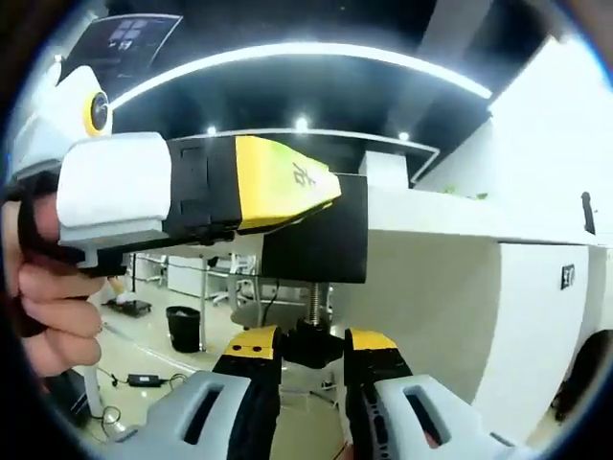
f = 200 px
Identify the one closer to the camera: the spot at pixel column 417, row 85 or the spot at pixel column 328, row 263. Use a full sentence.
Of the spot at pixel column 417, row 85 and the spot at pixel column 328, row 263, nearest the camera position is the spot at pixel column 328, row 263.
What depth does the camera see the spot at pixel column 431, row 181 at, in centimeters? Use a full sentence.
Measured from the camera, the spot at pixel column 431, row 181 is 333.8cm away.
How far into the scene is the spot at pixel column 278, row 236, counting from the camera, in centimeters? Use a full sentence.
The distance between the lens and the spot at pixel column 278, row 236 is 9.1cm.
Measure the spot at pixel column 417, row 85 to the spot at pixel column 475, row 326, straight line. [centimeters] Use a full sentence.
Taking depth into account, the spot at pixel column 417, row 85 and the spot at pixel column 475, row 326 are 294.8cm apart.
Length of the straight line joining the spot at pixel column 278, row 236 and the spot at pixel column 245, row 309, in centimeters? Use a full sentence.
The distance separating the spot at pixel column 278, row 236 and the spot at pixel column 245, row 309 is roughly 96.5cm.
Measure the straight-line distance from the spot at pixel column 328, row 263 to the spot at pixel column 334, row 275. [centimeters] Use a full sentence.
The spot at pixel column 328, row 263 and the spot at pixel column 334, row 275 are 0.6cm apart.
